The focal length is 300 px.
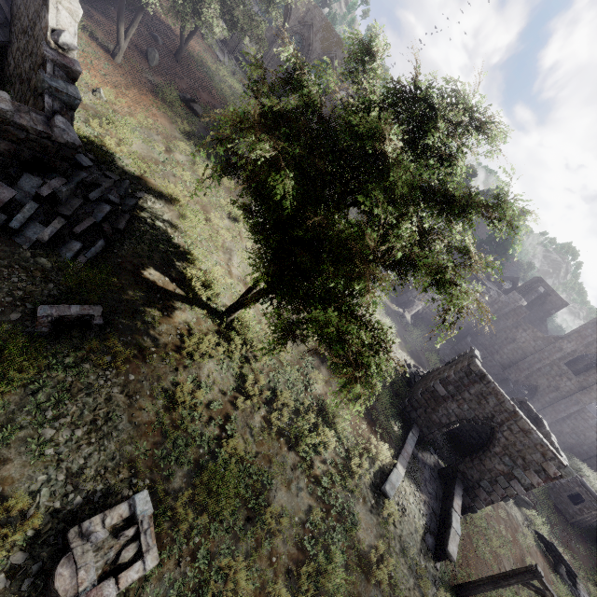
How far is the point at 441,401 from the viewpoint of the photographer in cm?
1575

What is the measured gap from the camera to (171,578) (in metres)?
6.21

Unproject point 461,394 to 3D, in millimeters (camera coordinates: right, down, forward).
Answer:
(8329, 4892, 15273)

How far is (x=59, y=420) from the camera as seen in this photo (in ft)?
20.8

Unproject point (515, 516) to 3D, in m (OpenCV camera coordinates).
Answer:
(14.22, 14.29, 19.58)

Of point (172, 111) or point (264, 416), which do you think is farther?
point (172, 111)

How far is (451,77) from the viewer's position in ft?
20.7

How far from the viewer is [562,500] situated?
900 inches

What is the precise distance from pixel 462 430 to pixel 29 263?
948 inches

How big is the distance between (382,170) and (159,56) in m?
21.7

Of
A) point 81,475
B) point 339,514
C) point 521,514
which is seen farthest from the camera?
point 521,514

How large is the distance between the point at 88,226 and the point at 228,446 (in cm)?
788

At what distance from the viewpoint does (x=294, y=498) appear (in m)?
9.37

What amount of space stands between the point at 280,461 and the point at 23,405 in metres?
7.00

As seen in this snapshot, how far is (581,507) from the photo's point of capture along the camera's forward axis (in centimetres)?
2238

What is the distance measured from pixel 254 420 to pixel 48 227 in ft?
27.3

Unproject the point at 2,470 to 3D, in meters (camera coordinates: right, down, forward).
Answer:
(-5.43, 3.15, 5.47)

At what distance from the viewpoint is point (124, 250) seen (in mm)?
10023

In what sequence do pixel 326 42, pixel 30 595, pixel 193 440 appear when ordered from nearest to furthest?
pixel 30 595 → pixel 193 440 → pixel 326 42

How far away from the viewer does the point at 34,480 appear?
5656 millimetres

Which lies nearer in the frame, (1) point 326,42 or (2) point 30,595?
(2) point 30,595

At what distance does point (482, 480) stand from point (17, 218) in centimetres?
2121

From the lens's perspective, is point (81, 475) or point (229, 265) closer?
point (81, 475)
